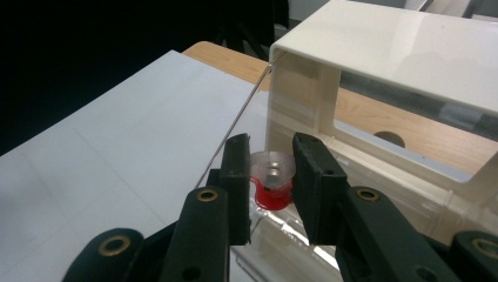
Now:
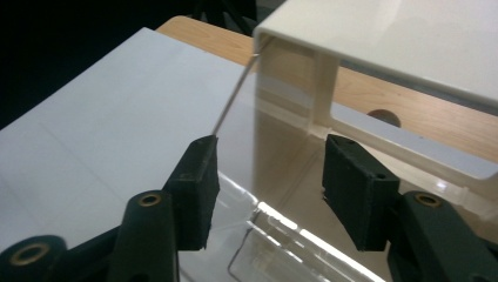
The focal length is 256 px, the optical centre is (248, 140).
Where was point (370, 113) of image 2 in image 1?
[376, 134]
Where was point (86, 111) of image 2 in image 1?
[115, 120]
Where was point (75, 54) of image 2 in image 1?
[106, 72]
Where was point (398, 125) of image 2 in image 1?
[402, 145]
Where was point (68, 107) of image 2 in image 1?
[99, 116]
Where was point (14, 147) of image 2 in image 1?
[50, 148]
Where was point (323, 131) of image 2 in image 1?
[326, 139]
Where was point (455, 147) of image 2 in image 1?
[456, 168]
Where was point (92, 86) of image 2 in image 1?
[122, 98]
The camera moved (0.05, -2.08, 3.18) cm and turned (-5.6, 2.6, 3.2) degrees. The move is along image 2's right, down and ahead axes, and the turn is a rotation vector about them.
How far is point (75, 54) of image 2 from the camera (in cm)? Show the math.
In image 1: (106, 72)
Lens distortion: small
Corrected for the turn = (106, 72) rotated by (5.6, -2.6, -3.2) degrees = (81, 51)
Disparity in x = 81 - 75 = 6 px, too small to triangulate
Depth by eye: about 84.9 cm
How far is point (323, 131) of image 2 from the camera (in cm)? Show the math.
In image 1: (326, 139)
Lens distortion: small
Corrected for the turn = (326, 139) rotated by (5.6, -2.6, -3.2) degrees = (313, 110)
Disparity in y = 110 - 131 = -21 px
Pixels from centre = 110 - 140 = -30 px
Depth = (focal length * move down - pixels from centre * move ahead) / disparity = (256 * (-2.08) - (-30) * 3.18) / (-21) = (-532.48 - (-95.4)) / (-21) = -437.08 / (-21) = 20.8 cm
